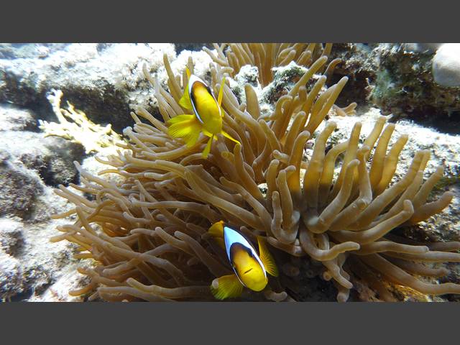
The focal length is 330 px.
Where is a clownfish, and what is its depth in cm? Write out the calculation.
Position in the image: (200, 115)
Opposite edges: (200, 79), (203, 157)
Apparent size = sqrt((203 - 200)**2 + (157 - 79)**2) = 78 px
Physical size ~ 8.5 cm
Distance = focal length * physical size / apparent size = 330 * 8.5 / 78 = 36.0 cm
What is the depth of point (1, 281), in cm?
50.0
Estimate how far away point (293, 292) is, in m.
0.380
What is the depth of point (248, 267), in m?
0.306
